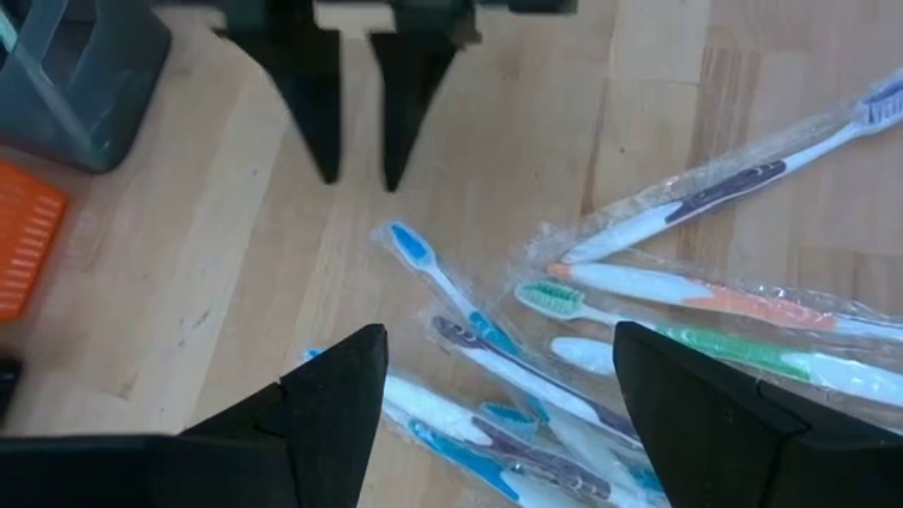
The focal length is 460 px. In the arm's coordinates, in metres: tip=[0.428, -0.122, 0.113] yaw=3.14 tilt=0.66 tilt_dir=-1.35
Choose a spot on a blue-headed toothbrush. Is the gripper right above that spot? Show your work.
Blue-headed toothbrush: at (445, 288)
Where the gripper would land: (517, 365)
Offset right in the image: about -0.036 m
Offset up in the image: about 0.040 m
Image right, in the arm's axes = (cos(yaw), sin(yaw)) = (cos(3.14), sin(3.14)) = (-1.000, 0.002)
Image up, in the arm's axes = (-sin(yaw), cos(yaw)) = (-0.002, -1.000)
Move = offset right * image right + offset up * image up = -0.036 * (-1.000, 0.002) + 0.040 * (-0.002, -1.000) = (0.036, -0.040) m
New position = tip + move = (0.428, -0.122) + (0.036, -0.040) = (0.464, -0.162) m
Distance to move = sqrt(0.036^2 + (-0.040)^2) = 0.054 m
Lined up (within 0.02 m)? 0.054 >= 0.02, so no
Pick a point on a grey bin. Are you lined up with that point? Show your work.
Grey bin: at (71, 71)
Where the gripper would land: (517, 365)
Offset right in the image: about -0.252 m
Offset up in the image: about 0.170 m
Image right, in the arm's axes = (cos(yaw), sin(yaw)) = (cos(3.14), sin(3.14)) = (-1.000, 0.002)
Image up, in the arm's axes = (-sin(yaw), cos(yaw)) = (-0.002, -1.000)
Move = offset right * image right + offset up * image up = -0.252 * (-1.000, 0.002) + 0.170 * (-0.002, -1.000) = (0.252, -0.171) m
New position = tip + move = (0.428, -0.122) + (0.252, -0.171) = (0.680, -0.293) m
Distance to move = sqrt(0.252^2 + (-0.171)^2) = 0.305 m
Lined up (within 0.02 m)? 0.305 >= 0.02, so no
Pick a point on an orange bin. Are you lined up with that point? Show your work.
Orange bin: at (26, 254)
Where the gripper would land: (517, 365)
Offset right in the image: about -0.313 m
Offset up in the image: about 0.075 m
Image right, in the arm's axes = (cos(yaw), sin(yaw)) = (cos(3.14), sin(3.14)) = (-1.000, 0.002)
Image up, in the arm's axes = (-sin(yaw), cos(yaw)) = (-0.002, -1.000)
Move = offset right * image right + offset up * image up = -0.313 * (-1.000, 0.002) + 0.075 * (-0.002, -1.000) = (0.313, -0.076) m
New position = tip + move = (0.428, -0.122) + (0.313, -0.076) = (0.741, -0.198) m
Distance to move = sqrt(0.313^2 + (-0.076)^2) = 0.322 m
Lined up (within 0.02 m)? 0.322 >= 0.02, so no
